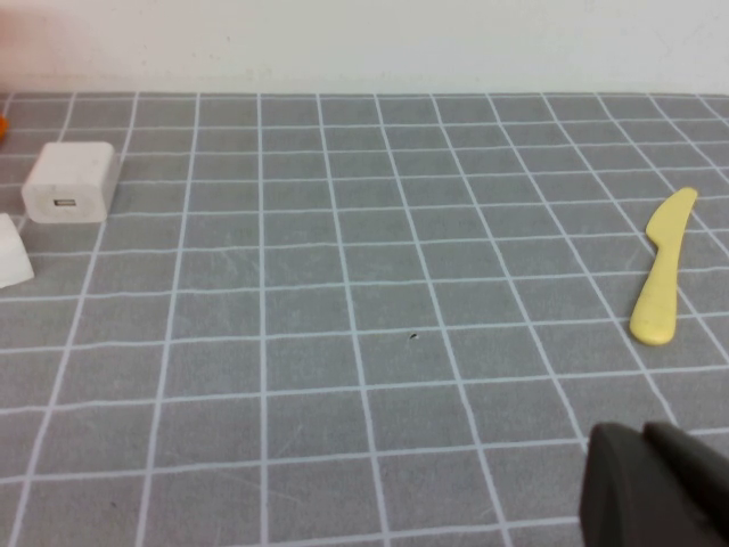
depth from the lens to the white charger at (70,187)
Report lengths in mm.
425 mm or so.
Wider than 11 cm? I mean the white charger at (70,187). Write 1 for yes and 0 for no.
0
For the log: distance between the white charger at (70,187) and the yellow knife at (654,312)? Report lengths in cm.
I'd say 35.7 cm.
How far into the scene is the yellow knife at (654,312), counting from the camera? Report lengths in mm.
405 mm from the camera.
